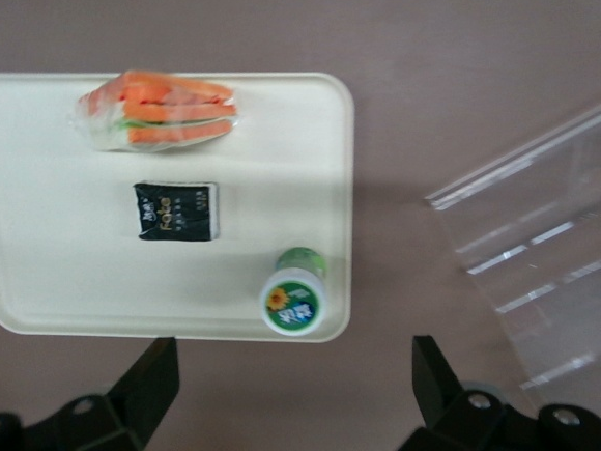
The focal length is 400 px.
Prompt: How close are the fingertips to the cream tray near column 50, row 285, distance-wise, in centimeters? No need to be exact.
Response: Around 39 cm, I'd say.

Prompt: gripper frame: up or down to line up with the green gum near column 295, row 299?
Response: For pointing at the green gum near column 295, row 299, the required vertical shift in the end effector's frame is down.

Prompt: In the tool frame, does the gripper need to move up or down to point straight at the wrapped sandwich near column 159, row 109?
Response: You'd move up.

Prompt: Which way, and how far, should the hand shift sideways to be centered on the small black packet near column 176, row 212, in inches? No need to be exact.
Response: Maybe 5 in to the left.

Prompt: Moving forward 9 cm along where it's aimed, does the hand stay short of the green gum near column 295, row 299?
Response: Yes

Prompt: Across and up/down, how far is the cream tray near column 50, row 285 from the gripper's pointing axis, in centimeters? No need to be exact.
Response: You'd move 28 cm to the left and 7 cm down.

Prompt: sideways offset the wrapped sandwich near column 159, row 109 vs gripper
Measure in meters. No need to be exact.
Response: Just about 0.11 m to the left.

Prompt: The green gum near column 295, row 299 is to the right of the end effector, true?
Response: No

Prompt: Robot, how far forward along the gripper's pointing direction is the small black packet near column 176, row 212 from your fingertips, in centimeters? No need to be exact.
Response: Approximately 22 cm.

